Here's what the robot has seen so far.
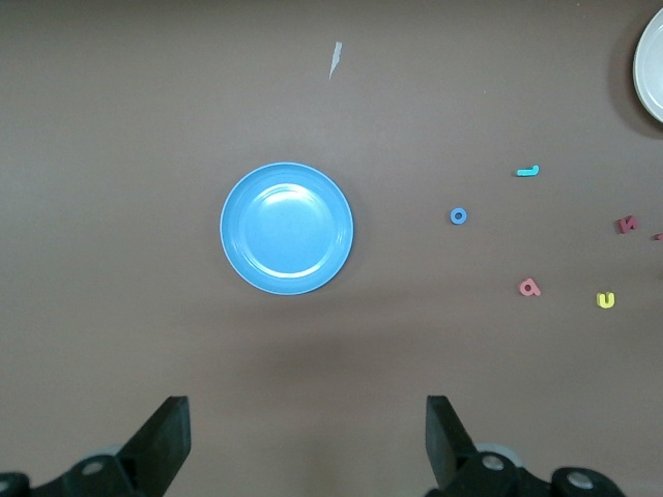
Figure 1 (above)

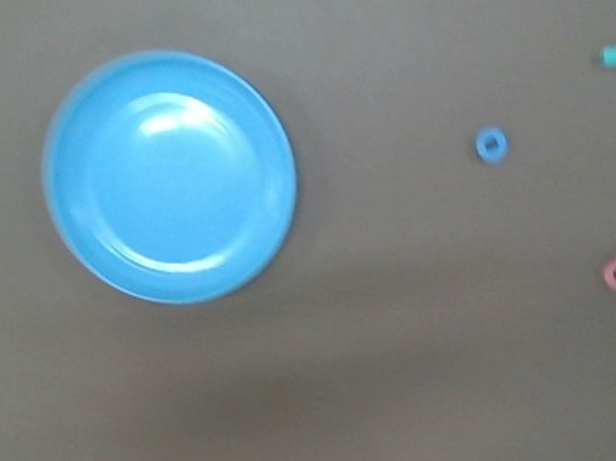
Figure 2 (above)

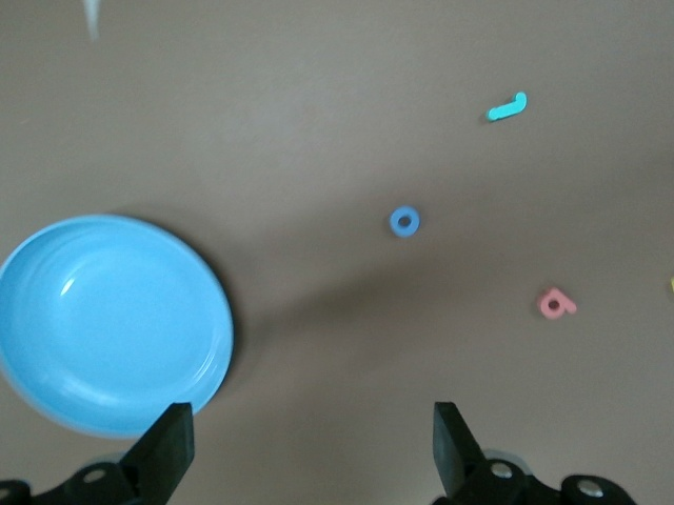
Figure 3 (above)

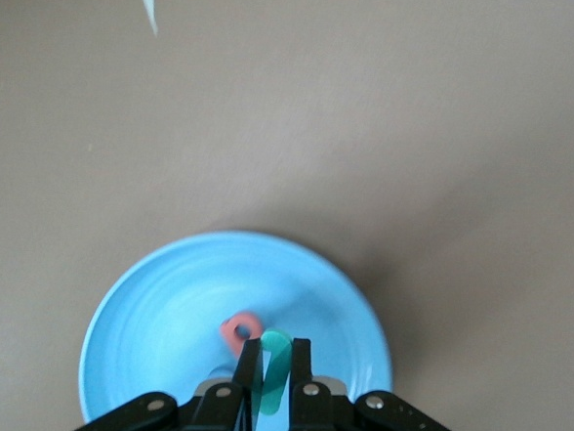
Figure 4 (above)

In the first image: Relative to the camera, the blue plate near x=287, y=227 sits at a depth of 24.2 inches.
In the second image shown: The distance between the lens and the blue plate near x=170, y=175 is 22.0 inches.
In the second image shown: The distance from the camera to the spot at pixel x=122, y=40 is 21.6 inches.
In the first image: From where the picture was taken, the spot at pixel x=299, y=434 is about 26.1 inches away.
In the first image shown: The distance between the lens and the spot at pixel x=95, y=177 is 24.0 inches.
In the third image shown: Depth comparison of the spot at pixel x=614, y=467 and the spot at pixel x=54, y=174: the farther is the spot at pixel x=614, y=467.
